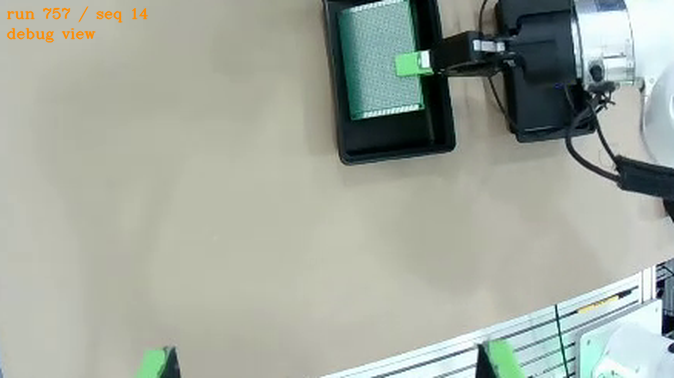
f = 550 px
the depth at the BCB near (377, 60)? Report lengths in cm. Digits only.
56.4
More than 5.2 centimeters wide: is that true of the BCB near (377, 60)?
Yes
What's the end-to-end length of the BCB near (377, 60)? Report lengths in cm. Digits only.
11.9
